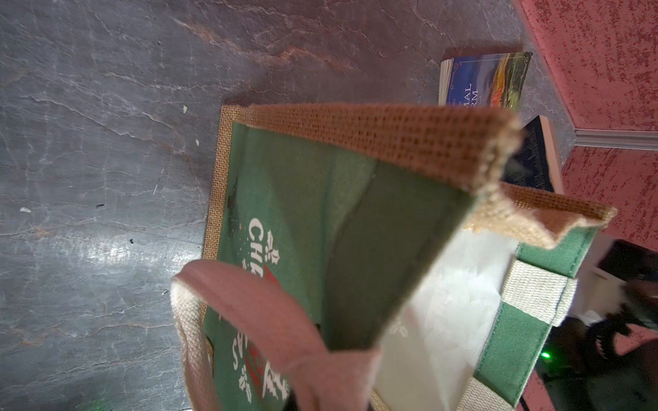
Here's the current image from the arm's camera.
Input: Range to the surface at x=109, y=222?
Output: 8.3 inches.
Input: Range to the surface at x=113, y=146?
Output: 7.8 inches.
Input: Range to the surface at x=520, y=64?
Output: 16.0 inches.
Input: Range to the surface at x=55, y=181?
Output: 7.4 inches.
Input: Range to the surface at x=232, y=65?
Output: 8.8 inches.
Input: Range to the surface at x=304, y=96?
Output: 10.4 inches.
